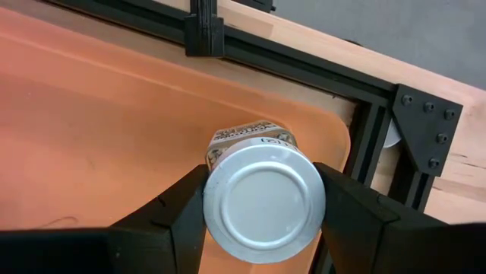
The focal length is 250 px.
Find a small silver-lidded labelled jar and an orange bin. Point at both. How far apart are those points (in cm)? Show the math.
Small silver-lidded labelled jar: at (263, 202), depth ≈ 8.9 cm
Orange bin: at (114, 115), depth ≈ 18.1 cm
Difference across the image ≈ 10.9 cm
Depth difference = 18.1 − 8.9 = 9.2 cm
Straight-line distance = √(difference across the image² + depth difference²) = √(10.9² + 9.2²) = 14.3 cm
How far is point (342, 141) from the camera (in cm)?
20.4
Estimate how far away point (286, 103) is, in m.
0.195
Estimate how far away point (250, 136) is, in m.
0.111
